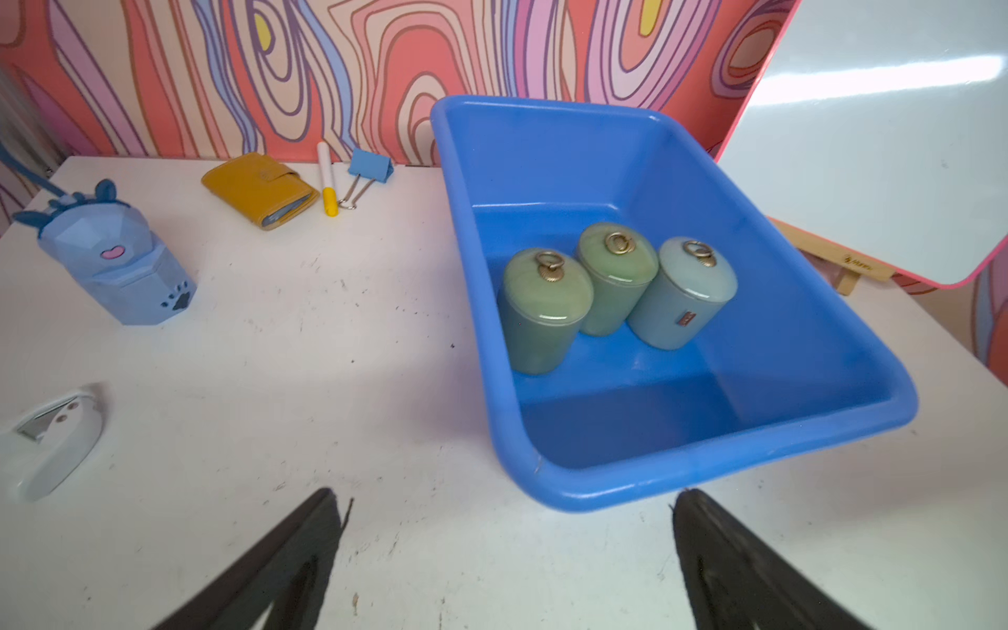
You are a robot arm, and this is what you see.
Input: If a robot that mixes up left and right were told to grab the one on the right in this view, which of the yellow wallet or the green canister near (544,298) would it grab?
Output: The yellow wallet.
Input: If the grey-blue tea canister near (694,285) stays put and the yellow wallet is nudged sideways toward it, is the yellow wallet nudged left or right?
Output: Right.
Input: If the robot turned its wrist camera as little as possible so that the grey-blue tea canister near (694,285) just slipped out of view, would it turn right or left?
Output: Left.
